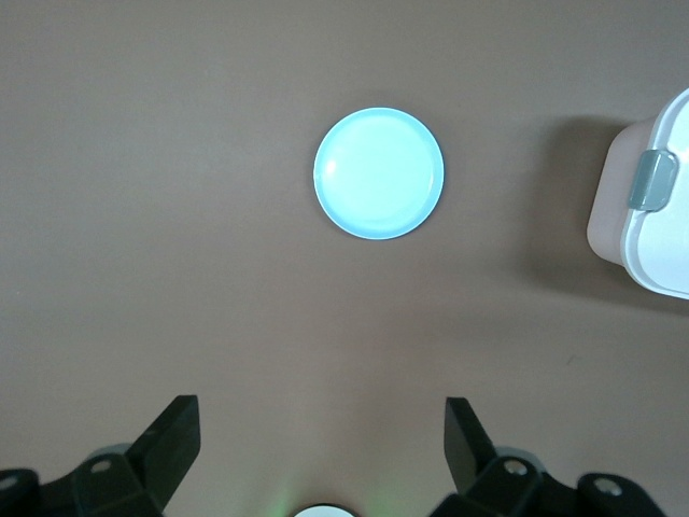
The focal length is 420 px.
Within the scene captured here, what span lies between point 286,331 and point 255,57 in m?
0.41

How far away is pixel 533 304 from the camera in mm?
634

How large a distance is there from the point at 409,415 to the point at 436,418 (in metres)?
0.04

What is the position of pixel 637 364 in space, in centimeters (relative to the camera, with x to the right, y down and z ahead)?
(45.0, 15.7, 64.2)

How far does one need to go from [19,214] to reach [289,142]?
438 millimetres

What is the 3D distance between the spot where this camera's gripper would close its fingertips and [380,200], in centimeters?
47.9

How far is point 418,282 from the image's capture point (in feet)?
2.08

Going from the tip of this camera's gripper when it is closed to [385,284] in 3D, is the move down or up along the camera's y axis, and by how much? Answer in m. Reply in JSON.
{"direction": "up", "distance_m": 0.029}

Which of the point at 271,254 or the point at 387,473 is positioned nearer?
the point at 271,254

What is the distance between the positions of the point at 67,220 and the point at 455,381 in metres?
0.66

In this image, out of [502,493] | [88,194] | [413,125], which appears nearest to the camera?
[502,493]

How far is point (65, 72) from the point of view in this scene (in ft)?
2.00

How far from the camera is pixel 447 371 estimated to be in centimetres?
65.5

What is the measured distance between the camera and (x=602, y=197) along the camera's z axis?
1.869 feet

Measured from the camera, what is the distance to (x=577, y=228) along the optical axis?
614mm

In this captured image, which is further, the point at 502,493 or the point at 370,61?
the point at 370,61

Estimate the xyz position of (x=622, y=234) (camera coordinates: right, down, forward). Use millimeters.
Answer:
(314, -33, 473)

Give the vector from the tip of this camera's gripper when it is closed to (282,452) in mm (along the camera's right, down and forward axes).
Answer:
(-98, 252, 524)

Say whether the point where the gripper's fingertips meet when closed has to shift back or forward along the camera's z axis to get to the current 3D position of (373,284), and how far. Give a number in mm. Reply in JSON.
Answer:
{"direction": "forward", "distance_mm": 475}

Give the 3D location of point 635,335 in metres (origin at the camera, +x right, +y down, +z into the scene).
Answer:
(0.442, 0.111, 0.635)

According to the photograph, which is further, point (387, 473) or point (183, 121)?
point (387, 473)

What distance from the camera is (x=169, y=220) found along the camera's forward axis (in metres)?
0.64

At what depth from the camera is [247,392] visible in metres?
0.67

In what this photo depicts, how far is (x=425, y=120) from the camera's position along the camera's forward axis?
600mm

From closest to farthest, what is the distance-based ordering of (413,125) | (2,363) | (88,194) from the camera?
1. (413,125)
2. (88,194)
3. (2,363)

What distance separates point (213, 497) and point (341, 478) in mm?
223

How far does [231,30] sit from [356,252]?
1.199 feet
